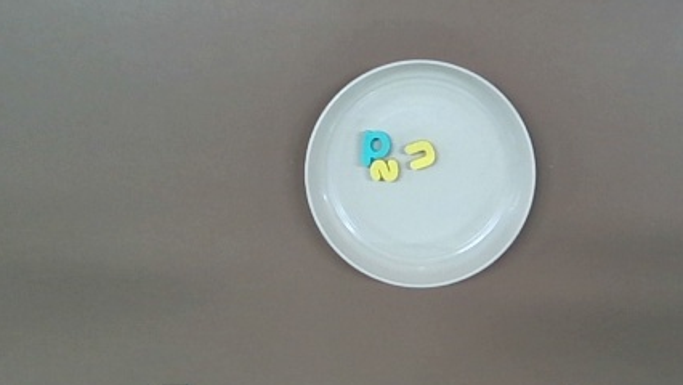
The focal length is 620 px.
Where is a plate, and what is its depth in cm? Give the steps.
Position in the image: (428, 228)
Edge pixels: (305, 173), (534, 173)
Size in pixels = 534 − 305 = 229 px
True size ≈ 19.8 cm
Distance = focal length × true size / size in pixels = 620 × 19.8 / 229 = 53.6 cm
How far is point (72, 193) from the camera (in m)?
0.56
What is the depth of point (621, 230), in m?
0.56
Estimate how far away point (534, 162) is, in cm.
52.8
